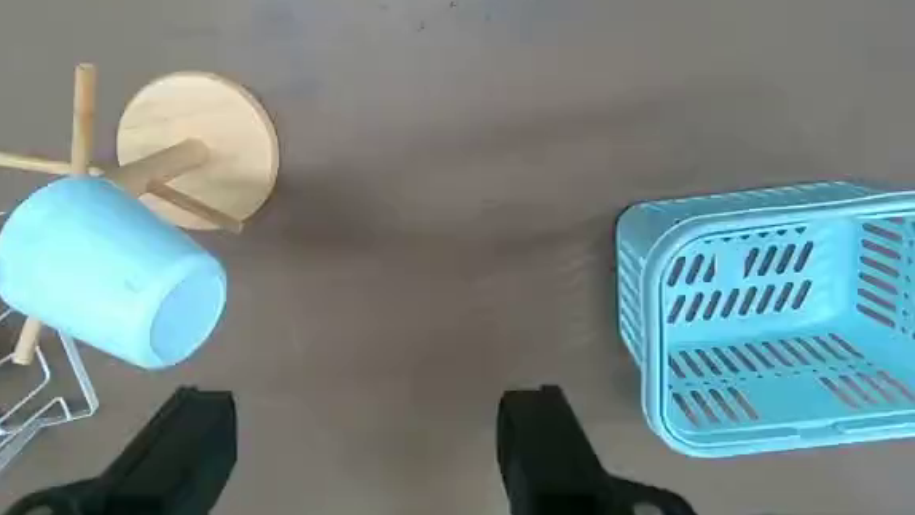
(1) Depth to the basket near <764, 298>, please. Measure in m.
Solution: 0.615 metres
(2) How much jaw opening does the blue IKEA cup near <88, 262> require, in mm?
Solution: 66 millimetres
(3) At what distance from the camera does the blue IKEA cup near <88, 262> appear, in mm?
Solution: 267 millimetres
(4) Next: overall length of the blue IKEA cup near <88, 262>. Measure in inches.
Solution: 4.0 inches
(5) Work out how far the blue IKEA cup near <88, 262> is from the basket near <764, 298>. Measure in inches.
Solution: 24.0 inches
